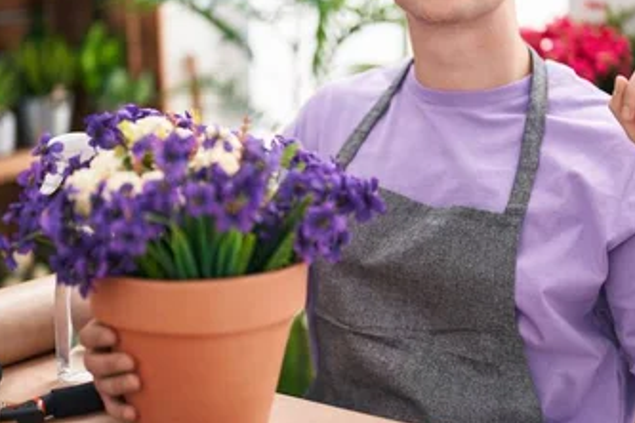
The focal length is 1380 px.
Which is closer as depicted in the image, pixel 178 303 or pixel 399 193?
pixel 178 303

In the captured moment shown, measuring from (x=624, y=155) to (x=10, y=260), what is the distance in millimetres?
802

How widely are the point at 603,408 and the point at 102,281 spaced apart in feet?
2.37

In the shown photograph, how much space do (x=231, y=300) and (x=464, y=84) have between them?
709mm

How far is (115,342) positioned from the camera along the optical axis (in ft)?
4.34

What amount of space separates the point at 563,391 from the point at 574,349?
2.1 inches

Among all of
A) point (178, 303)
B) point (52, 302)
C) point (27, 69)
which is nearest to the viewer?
point (178, 303)

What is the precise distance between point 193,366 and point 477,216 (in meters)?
0.56

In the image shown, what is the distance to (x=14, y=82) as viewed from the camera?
3.52 metres

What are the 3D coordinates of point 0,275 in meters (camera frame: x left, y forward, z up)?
(0.81, 3.58, -0.16)

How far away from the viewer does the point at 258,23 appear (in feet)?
13.2

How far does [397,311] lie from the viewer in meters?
1.76

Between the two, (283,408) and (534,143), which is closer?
(283,408)

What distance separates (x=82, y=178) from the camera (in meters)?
1.24

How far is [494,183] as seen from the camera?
176 centimetres

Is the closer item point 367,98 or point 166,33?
point 367,98

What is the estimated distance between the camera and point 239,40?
11.3ft

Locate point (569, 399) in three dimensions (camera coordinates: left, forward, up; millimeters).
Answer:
(-311, 1705, -232)

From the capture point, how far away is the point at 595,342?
170 centimetres

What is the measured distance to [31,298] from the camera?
1637mm

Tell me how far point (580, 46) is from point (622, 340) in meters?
1.16

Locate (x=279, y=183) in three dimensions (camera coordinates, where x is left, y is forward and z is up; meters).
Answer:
(0.04, 1.29, 0.03)

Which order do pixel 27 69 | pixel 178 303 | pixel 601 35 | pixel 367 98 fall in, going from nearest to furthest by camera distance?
pixel 178 303 < pixel 367 98 < pixel 601 35 < pixel 27 69
